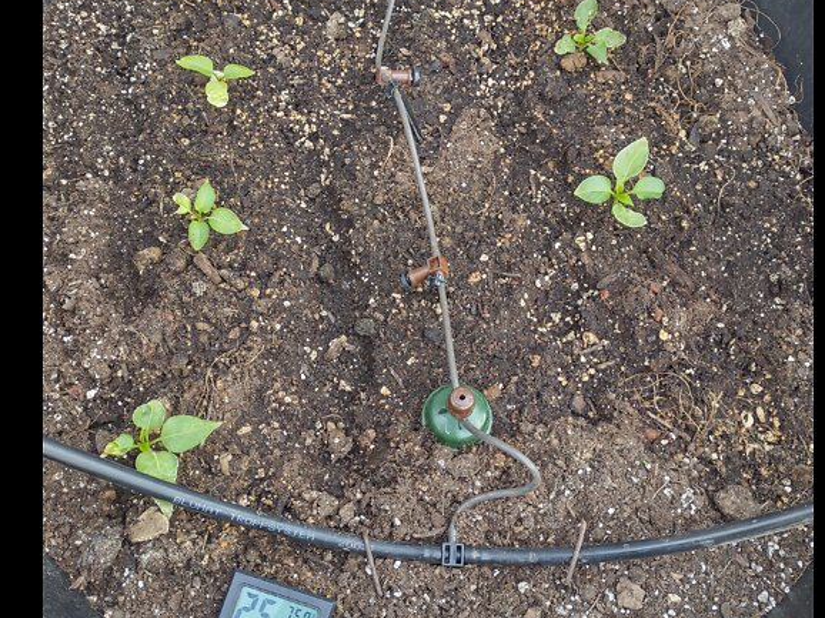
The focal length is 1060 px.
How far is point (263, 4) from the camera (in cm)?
63.8
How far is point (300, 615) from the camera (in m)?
0.485
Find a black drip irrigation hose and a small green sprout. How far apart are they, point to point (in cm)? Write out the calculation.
Black drip irrigation hose: pixel (420, 551), depth ≈ 48.7 cm
Small green sprout: pixel (160, 444), depth ≈ 51.7 cm
Gap across the image ≈ 13.4 cm
Depth gap = 51.7 − 48.7 = 3.0 cm
Total distance = √(gap across the image² + depth gap²) = √(13.4² + 3.0²) = 13.7 cm
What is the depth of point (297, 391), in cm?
54.6
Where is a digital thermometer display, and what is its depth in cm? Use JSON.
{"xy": [273, 617], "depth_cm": 48.3}
